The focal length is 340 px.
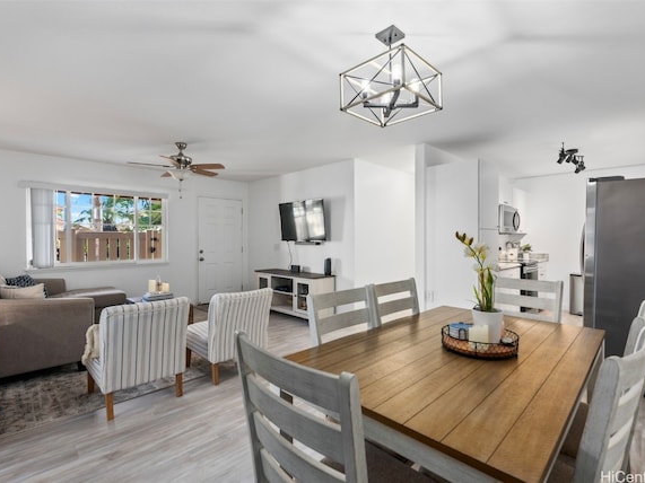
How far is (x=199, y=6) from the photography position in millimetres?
1690

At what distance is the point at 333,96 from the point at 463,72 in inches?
39.1

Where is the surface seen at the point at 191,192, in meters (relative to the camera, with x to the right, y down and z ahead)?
(-2.41, -0.91, 6.27)

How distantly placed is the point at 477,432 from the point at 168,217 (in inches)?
240

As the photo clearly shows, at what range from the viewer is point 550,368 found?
49.6 inches

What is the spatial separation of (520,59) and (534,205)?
475 cm

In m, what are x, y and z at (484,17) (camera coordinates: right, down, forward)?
(0.84, -1.16, 1.71)

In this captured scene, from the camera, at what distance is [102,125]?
357cm

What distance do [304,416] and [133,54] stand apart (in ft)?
7.89

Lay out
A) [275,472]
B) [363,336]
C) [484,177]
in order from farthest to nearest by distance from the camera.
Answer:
[484,177]
[363,336]
[275,472]

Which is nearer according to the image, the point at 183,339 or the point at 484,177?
the point at 183,339

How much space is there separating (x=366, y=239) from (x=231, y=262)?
10.1 feet

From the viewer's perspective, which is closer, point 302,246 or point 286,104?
point 286,104

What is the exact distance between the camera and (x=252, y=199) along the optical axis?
7003mm

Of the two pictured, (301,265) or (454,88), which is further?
(301,265)

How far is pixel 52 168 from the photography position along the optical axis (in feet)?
16.3

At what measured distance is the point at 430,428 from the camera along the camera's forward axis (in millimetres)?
886

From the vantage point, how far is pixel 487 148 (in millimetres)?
4235

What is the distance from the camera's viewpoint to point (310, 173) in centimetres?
573

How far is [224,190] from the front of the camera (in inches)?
264

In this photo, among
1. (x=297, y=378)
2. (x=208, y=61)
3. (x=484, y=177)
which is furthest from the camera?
(x=484, y=177)

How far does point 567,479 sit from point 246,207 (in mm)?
6680

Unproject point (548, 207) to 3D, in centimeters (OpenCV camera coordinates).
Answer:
(404, -62, 587)
